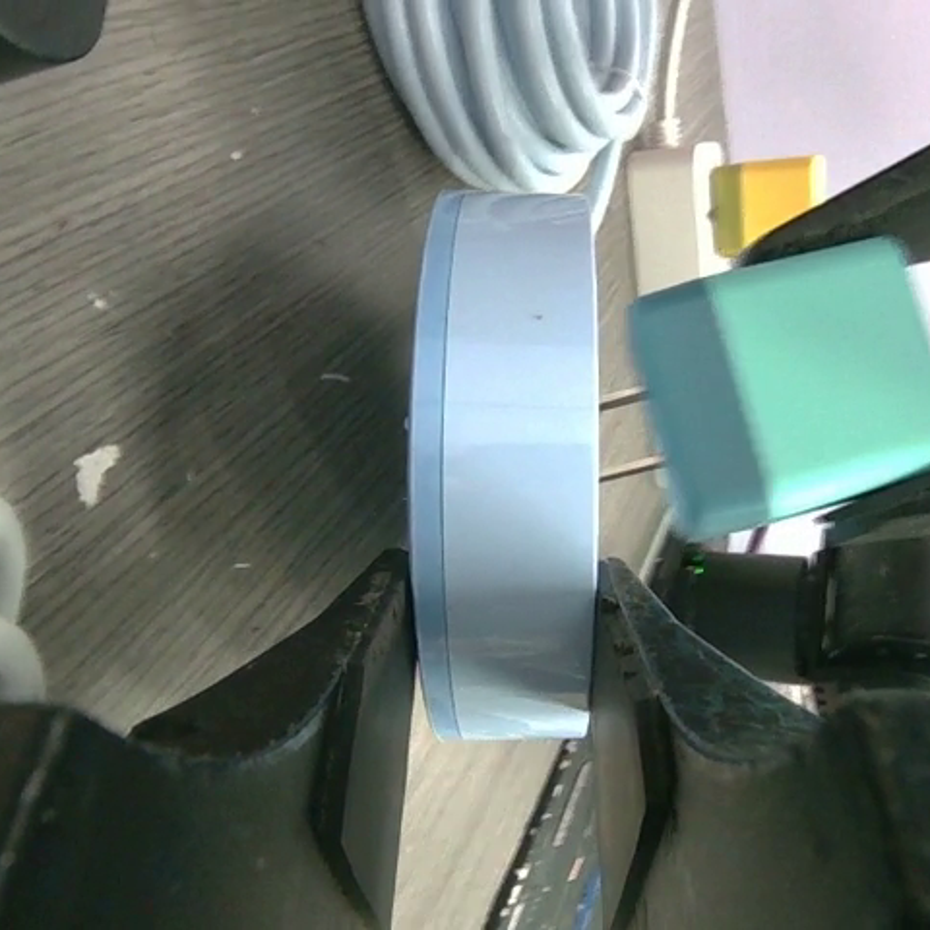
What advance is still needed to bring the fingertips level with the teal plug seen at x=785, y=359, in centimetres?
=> about 1.5 centimetres
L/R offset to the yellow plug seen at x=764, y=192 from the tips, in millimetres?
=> 114 millimetres to the right
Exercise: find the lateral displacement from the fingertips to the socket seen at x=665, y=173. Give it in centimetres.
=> 7.0 centimetres to the right
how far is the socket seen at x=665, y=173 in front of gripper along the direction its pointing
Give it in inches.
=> about 9.7 inches
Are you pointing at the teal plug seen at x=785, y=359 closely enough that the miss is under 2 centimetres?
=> no
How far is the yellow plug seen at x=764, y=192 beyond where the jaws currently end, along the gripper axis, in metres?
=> about 0.246 metres
